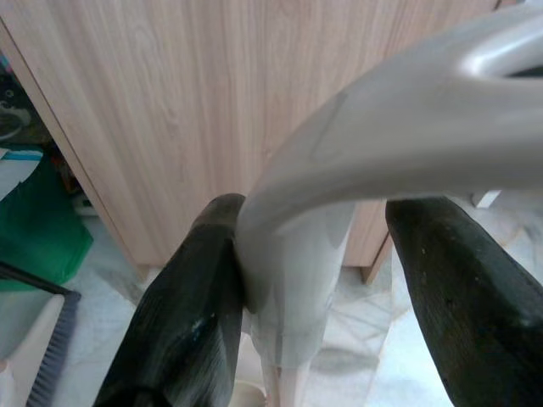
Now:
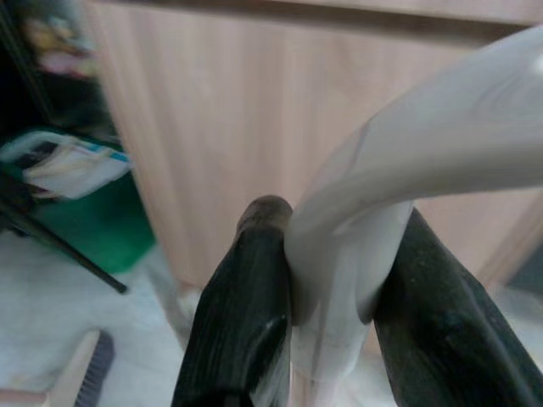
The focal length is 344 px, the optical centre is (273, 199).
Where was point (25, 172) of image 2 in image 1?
out of view
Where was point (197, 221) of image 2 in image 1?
[163, 194]
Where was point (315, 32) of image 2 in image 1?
out of view
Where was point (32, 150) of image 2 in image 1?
out of view
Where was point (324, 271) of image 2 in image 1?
on the gripper
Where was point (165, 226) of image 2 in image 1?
[126, 209]
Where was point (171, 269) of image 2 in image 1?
[134, 255]
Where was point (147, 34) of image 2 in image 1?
out of view
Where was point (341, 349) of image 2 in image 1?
on the gripper
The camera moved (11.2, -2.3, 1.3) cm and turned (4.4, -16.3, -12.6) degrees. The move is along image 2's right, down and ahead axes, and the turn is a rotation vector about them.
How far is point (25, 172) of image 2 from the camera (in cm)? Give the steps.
Match in image 1: out of view, so can't triangulate
Depth ≈ 87.0 cm
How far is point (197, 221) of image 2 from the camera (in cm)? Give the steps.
Match in image 1: (163, 194)
Lens distortion: small
Corrected for the turn = (163, 194) rotated by (-4.4, 16.3, 12.6) degrees = (264, 208)
Parallax in x = 264 - 197 = 67 px
Pixels from centre = 264 - 273 = -9 px
Depth = (focal length × move right - pixels from centre × move ahead) / parallax = (344 × 11.2 - (-9) × 1.3) / 67 = (3852.8 - (-11.7)) / 67 = 3864.5 / 67 = 57.7 cm
